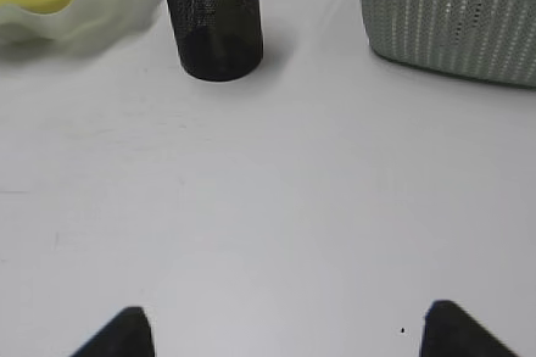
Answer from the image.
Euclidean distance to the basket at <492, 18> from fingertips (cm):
41
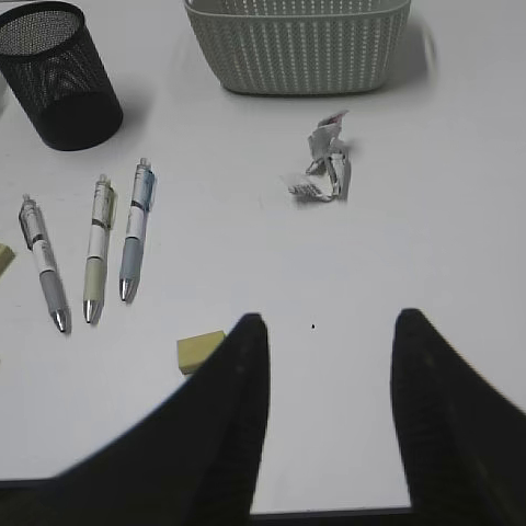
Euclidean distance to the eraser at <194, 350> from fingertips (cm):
26
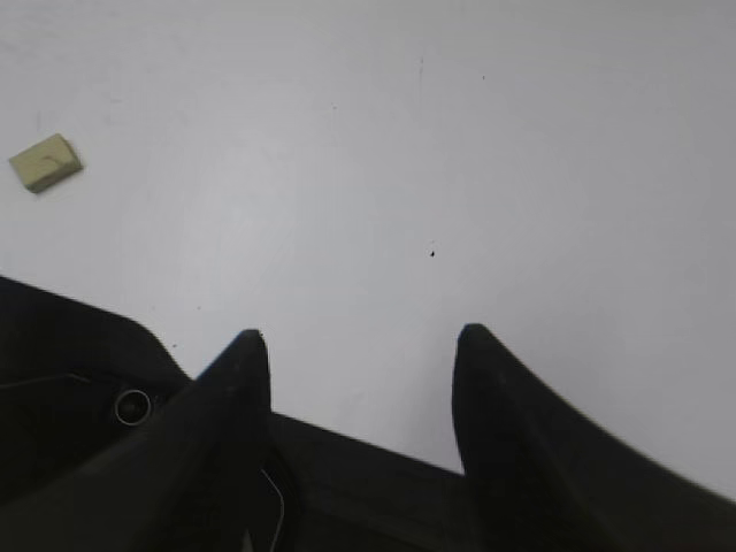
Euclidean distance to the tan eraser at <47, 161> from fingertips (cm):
28
